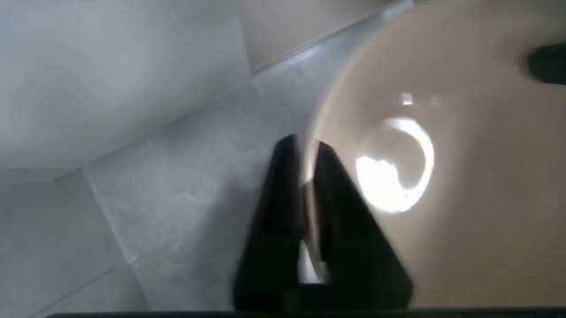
(1) Find how much deeper the spot at <26, 184> is than the spot at <425, 19> in this image.
Options: 38.3 cm | 12.4 cm | 21.7 cm
Solution: 38.3 cm
(2) Tell me how far it is between the spot at <190, 87> and the spot at <447, 147>.
Options: 21.3 cm | 41.0 cm
Solution: 41.0 cm
(3) Order the spot at <190, 87> and the spot at <112, 12> by distance to the camera: which is closest?
Options: the spot at <190, 87> | the spot at <112, 12>
Solution: the spot at <112, 12>
